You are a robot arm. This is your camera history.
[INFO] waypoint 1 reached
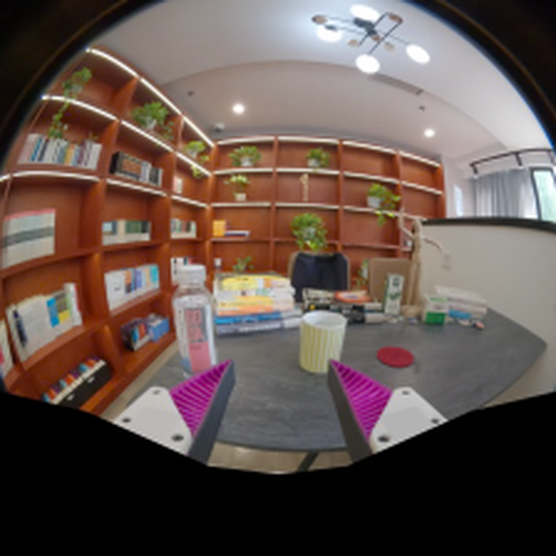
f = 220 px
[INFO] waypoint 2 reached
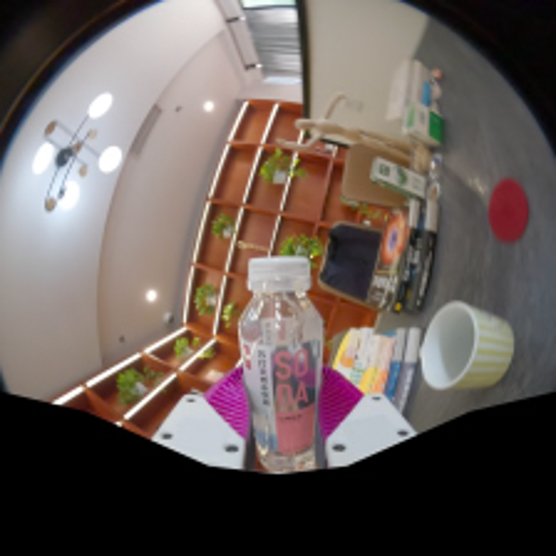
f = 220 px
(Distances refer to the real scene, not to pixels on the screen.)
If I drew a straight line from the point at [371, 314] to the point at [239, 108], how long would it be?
3.27 meters
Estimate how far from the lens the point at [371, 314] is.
2.33 meters
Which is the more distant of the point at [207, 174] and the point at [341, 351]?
The point at [207, 174]
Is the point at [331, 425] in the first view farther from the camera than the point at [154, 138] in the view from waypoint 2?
No
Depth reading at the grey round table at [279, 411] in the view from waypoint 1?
0.26 meters
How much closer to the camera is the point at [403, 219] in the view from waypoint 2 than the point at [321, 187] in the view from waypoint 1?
2.11 meters
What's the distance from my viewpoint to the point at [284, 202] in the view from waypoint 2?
2.38 meters
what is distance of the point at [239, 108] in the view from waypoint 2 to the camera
2.34 meters
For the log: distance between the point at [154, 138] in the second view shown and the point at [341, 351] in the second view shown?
2.08 meters
